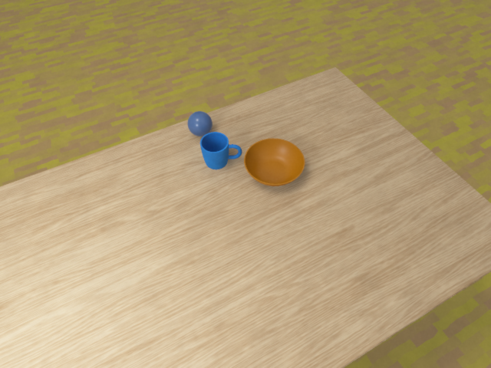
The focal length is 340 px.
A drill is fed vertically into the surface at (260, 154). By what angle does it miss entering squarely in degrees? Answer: 46 degrees
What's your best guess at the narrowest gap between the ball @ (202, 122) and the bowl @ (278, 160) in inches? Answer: 5.4 inches
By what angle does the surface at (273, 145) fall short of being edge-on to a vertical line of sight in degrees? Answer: 32 degrees
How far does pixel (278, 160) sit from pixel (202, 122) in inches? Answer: 9.2 inches
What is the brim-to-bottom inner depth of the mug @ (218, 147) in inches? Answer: 2.7 inches
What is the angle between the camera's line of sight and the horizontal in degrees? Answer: 54 degrees
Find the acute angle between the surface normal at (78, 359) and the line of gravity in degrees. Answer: 0 degrees
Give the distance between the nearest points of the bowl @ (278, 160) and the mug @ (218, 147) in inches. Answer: 0.4 inches
